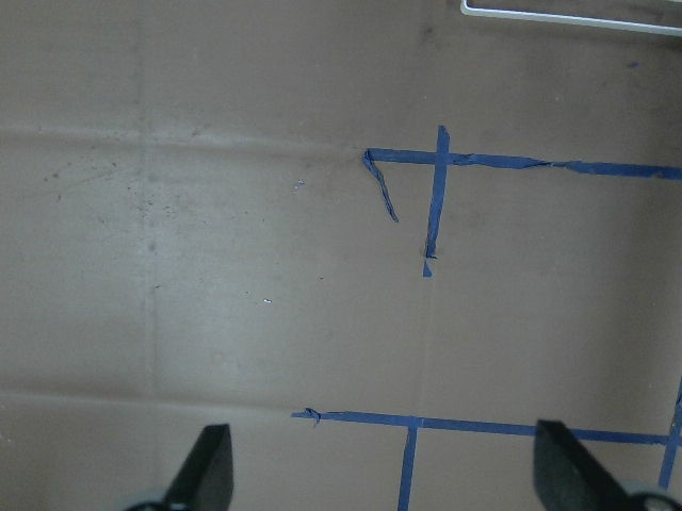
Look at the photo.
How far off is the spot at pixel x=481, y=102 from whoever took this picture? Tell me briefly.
The spot at pixel x=481, y=102 is at a depth of 40.3 centimetres.
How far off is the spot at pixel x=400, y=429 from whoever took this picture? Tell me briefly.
The spot at pixel x=400, y=429 is at a depth of 46.4 centimetres.
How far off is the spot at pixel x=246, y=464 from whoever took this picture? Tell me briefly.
The spot at pixel x=246, y=464 is at a depth of 47.8 centimetres.
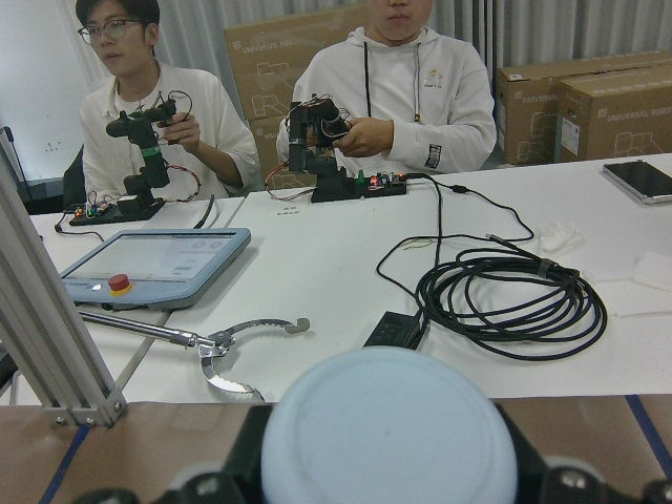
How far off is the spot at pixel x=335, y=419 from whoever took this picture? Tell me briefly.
The spot at pixel x=335, y=419 is at a depth of 12.1 centimetres.
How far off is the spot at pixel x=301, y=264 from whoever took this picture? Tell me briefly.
The spot at pixel x=301, y=264 is at a depth of 80.8 centimetres.
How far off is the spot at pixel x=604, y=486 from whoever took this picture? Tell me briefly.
The spot at pixel x=604, y=486 is at a depth of 10.7 centimetres.
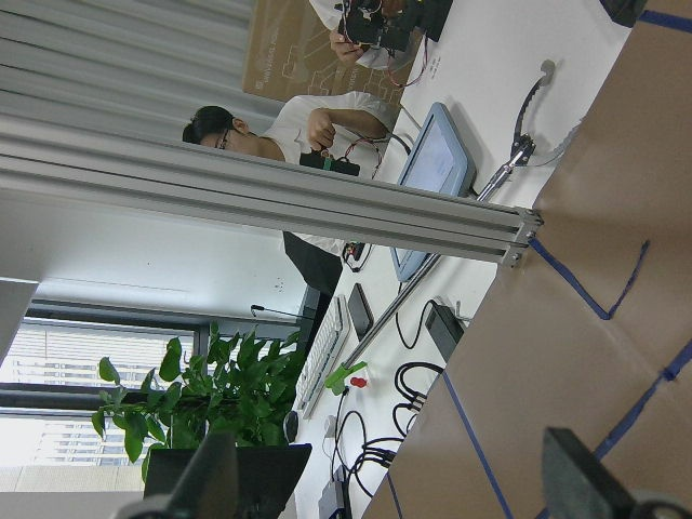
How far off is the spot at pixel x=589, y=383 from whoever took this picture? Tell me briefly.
The spot at pixel x=589, y=383 is at a depth of 47.3 centimetres.
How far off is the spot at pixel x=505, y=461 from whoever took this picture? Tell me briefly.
The spot at pixel x=505, y=461 is at a depth of 56.9 centimetres.
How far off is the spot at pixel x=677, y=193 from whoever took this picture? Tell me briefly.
The spot at pixel x=677, y=193 is at a depth of 41.4 centimetres.
